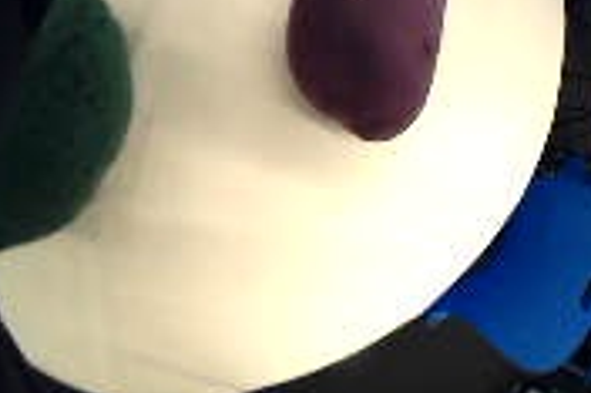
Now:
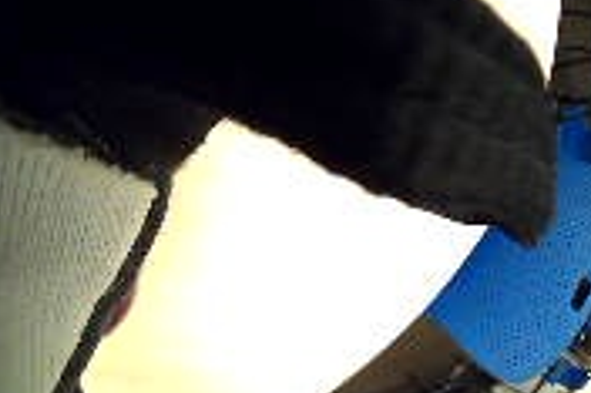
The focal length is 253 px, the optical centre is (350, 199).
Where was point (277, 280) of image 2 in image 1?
[423, 180]
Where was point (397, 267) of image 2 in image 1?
[474, 199]
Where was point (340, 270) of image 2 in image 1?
[450, 187]
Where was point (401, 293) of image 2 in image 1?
[474, 222]
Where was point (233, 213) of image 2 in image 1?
[415, 132]
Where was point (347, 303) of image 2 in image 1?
[449, 214]
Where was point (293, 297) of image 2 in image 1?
[427, 196]
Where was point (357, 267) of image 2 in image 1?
[457, 188]
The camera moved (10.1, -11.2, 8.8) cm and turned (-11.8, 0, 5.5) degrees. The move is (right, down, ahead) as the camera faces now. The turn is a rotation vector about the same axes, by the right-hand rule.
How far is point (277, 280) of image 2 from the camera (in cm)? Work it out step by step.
In image 1: (423, 180)
Lens distortion: small
Corrected for the turn = (423, 180) rotated by (11.8, 0, -5.5) degrees = (421, 119)
Parallax in y = 119 - 280 = -161 px
Pixels from centre = 119 - 199 = -80 px
Depth = (focal length * move down - pixels from centre * move ahead) / parallax = (253 * (-11.2) - (-80) * 8.8) / (-161) = (-2833.6 - (-704)) / (-161) = -2129.6 / (-161) = 13.2 cm
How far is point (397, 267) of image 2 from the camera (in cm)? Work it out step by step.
In image 1: (474, 199)
Lens distortion: too large to triangulate
Depth ~ 16.6 cm
